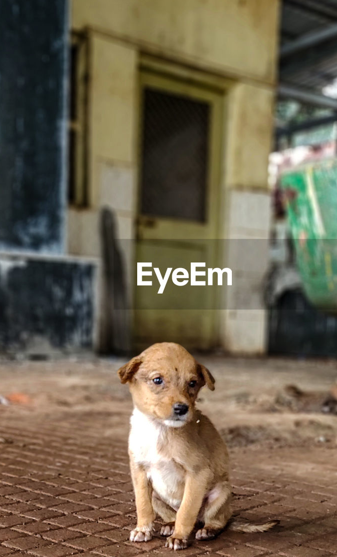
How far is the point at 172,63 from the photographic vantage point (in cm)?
780

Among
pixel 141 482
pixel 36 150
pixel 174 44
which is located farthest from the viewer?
pixel 174 44

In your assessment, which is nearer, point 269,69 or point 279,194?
point 269,69

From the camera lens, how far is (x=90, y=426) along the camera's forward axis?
3.47 m

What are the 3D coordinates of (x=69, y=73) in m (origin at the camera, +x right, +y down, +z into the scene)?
(-0.98, -2.04, 6.91)

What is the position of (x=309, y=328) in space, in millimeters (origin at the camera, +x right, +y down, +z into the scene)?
(2279, 812, 11268)

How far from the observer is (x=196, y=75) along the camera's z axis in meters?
8.04

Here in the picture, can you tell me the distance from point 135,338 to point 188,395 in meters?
5.97

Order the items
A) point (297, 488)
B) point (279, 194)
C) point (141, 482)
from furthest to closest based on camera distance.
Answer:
point (279, 194)
point (297, 488)
point (141, 482)

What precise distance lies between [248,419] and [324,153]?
739 inches

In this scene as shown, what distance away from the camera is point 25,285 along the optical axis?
629 centimetres

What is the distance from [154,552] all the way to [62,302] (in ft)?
16.0

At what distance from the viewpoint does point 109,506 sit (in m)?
2.15

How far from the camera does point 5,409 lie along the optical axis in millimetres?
3902

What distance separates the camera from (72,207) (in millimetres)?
6902

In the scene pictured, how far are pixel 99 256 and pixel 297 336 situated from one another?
512cm

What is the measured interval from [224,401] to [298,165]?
5.19 ft

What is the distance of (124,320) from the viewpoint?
7.18m

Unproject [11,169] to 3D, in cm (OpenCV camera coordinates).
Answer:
(-141, -98, 627)

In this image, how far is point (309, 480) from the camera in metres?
2.52

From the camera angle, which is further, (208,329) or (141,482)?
(208,329)

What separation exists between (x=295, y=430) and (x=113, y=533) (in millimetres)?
1694

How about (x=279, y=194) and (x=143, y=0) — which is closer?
(x=143, y=0)
